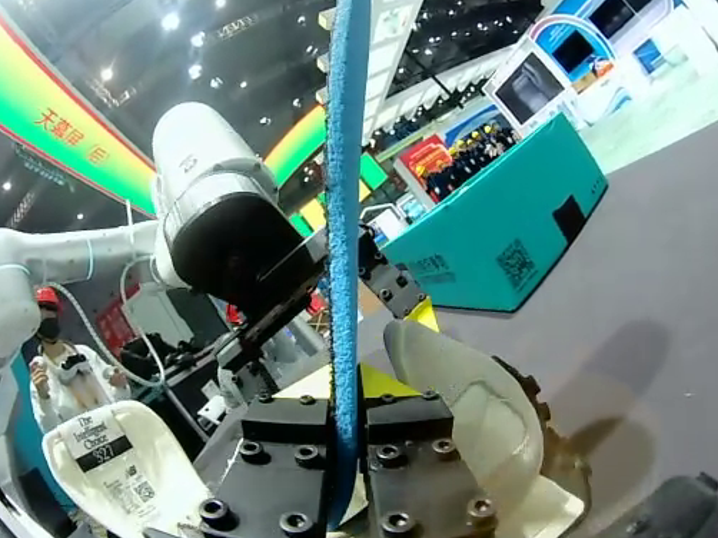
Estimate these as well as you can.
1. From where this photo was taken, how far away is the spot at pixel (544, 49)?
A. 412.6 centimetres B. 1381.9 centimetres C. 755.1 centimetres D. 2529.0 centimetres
A. 412.6 centimetres
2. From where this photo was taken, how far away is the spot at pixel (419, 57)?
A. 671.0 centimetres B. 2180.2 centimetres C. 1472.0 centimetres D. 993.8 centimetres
A. 671.0 centimetres
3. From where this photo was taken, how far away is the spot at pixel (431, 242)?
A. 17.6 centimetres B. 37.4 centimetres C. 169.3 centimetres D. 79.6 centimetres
B. 37.4 centimetres
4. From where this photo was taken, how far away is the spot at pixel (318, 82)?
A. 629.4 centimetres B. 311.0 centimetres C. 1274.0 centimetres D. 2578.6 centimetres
A. 629.4 centimetres
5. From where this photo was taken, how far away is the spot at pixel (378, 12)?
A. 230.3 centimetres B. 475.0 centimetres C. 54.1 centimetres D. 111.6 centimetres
B. 475.0 centimetres
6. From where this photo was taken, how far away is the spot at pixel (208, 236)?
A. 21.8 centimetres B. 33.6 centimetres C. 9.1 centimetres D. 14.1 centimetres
D. 14.1 centimetres
